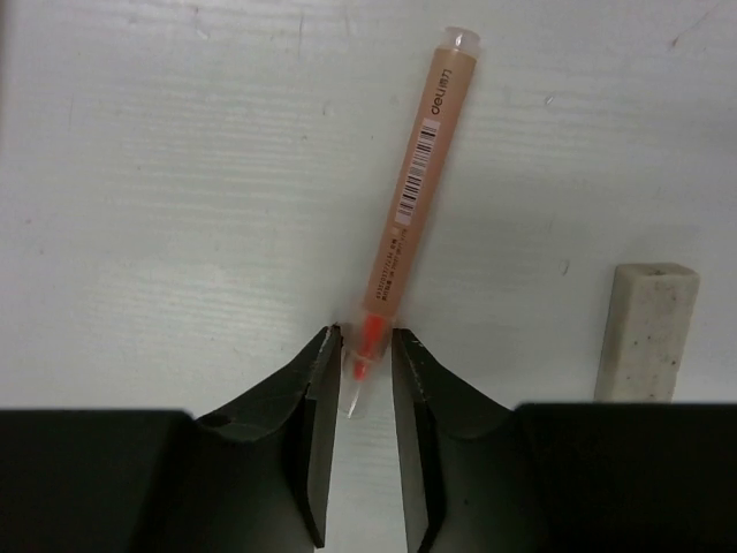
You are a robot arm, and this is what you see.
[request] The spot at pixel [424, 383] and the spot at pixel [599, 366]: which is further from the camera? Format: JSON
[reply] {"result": "spot at pixel [599, 366]"}
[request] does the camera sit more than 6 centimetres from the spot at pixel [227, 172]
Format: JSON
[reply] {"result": true}
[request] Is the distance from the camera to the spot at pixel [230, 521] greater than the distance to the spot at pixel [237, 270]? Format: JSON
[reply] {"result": false}
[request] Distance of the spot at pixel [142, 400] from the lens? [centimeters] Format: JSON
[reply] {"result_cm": 15.8}
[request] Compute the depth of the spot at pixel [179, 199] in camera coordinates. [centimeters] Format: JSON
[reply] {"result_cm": 13.5}
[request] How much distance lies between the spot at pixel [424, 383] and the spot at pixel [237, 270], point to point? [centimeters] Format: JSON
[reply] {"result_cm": 7.4}
